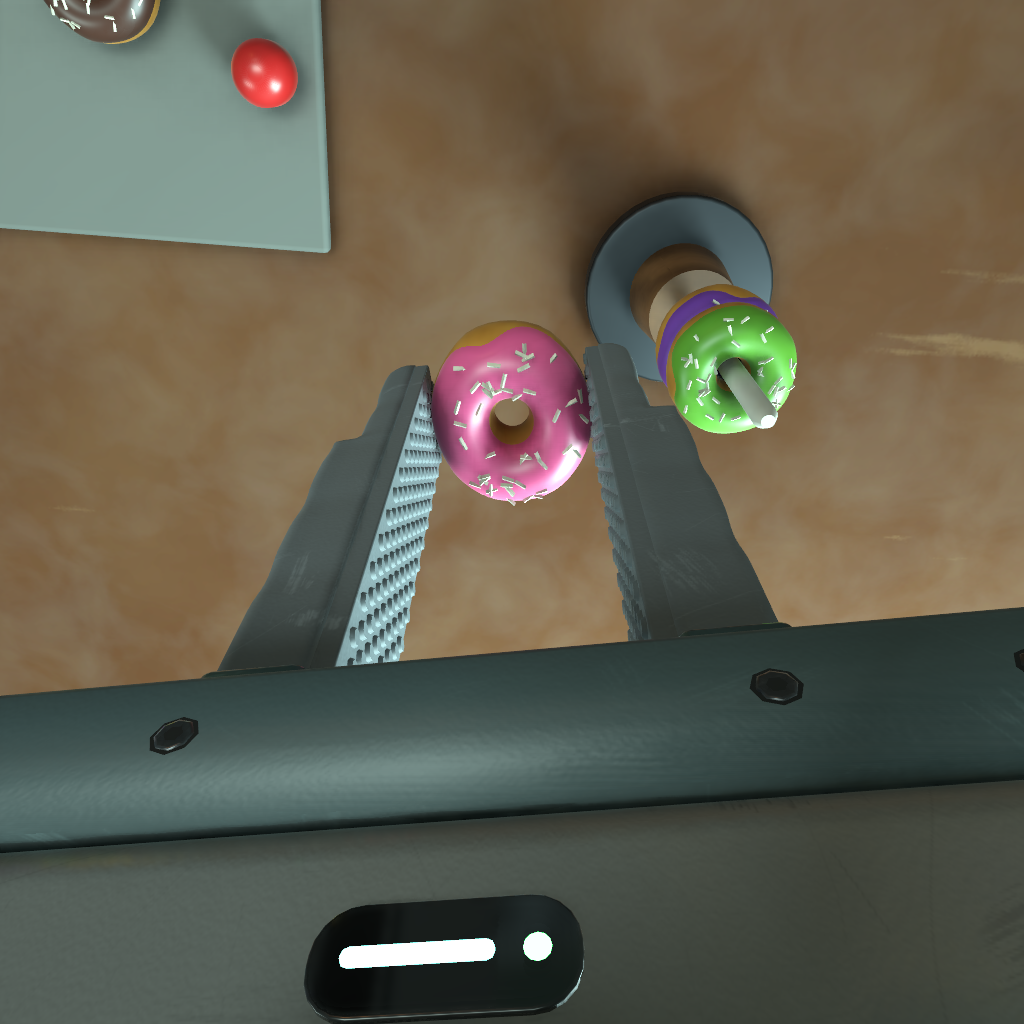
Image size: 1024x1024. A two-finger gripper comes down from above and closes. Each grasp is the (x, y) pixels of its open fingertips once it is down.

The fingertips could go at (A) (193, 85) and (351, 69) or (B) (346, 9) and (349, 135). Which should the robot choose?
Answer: A

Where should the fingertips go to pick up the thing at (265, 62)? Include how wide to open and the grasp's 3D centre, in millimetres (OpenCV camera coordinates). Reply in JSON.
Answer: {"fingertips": [[264, 5], [277, 132]], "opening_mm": 46, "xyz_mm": [-102, -186, 324]}

